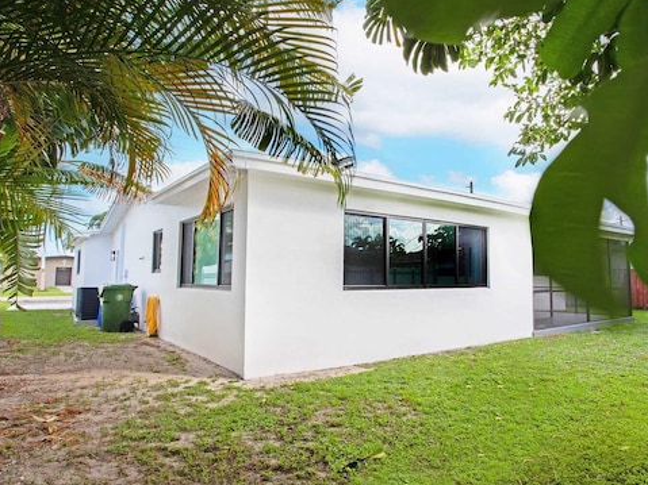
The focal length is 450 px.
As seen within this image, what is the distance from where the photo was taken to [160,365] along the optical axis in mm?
6188

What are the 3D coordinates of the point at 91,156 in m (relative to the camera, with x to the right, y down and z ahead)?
(-2.83, -1.06, 5.82)

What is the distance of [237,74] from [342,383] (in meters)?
3.66

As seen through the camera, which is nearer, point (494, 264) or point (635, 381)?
point (635, 381)

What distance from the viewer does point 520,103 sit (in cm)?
276

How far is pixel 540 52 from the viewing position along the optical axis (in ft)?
1.05

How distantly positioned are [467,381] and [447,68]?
4.36 metres

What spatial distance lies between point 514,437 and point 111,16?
12.1 ft

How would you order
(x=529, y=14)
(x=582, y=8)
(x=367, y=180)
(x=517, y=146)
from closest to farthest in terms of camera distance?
(x=529, y=14) → (x=582, y=8) → (x=517, y=146) → (x=367, y=180)

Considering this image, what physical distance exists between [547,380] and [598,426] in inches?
57.4

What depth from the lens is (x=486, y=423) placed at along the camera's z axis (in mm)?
3639

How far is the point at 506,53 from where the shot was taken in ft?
8.73

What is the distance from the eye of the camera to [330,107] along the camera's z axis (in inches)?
111

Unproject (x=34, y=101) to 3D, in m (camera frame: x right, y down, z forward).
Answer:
(-1.56, -0.76, 2.61)

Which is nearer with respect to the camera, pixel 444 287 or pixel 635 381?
pixel 635 381

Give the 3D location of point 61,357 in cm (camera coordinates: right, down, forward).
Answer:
(-377, 168, 682)

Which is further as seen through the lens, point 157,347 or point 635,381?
point 157,347

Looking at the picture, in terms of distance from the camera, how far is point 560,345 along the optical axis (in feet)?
23.1

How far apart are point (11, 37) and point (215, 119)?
3.81 feet

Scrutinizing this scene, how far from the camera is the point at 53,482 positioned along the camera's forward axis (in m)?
2.92

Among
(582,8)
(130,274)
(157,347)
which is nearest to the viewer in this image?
(582,8)

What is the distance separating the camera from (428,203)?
6902mm

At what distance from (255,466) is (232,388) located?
2.00 metres
